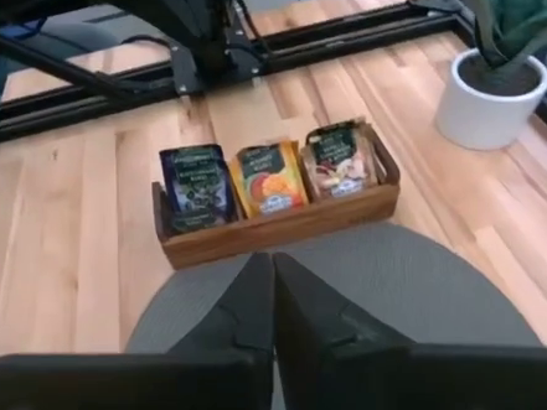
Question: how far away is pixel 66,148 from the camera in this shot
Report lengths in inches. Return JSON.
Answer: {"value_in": 21.6}

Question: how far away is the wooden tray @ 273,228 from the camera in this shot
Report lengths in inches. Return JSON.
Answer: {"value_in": 16.2}

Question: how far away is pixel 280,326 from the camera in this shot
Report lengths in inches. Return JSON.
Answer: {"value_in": 3.4}

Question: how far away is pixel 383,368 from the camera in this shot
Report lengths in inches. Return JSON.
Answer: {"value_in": 1.8}

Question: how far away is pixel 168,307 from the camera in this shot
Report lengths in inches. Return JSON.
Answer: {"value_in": 15.7}

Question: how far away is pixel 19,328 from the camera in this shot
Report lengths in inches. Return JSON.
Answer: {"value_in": 15.6}

